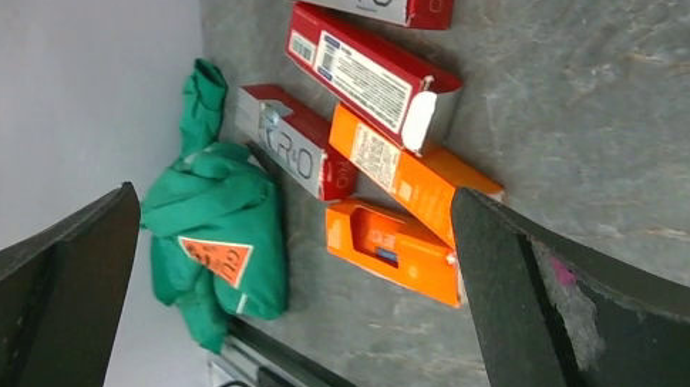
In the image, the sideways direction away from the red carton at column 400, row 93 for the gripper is left.
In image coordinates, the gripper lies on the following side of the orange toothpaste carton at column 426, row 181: left.
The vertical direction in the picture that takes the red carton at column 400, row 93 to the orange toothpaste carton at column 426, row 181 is down.
